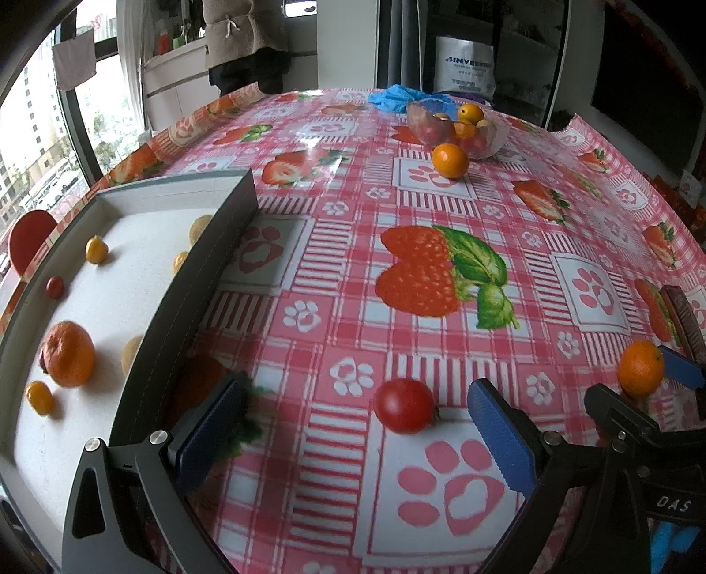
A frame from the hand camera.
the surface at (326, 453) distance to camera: 10.0 centimeters
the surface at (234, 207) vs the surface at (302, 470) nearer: the surface at (302, 470)
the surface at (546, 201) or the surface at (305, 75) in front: the surface at (546, 201)
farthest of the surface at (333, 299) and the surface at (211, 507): the surface at (333, 299)
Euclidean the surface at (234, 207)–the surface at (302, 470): 15.5 centimeters
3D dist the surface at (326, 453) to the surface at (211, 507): 6.0 centimeters
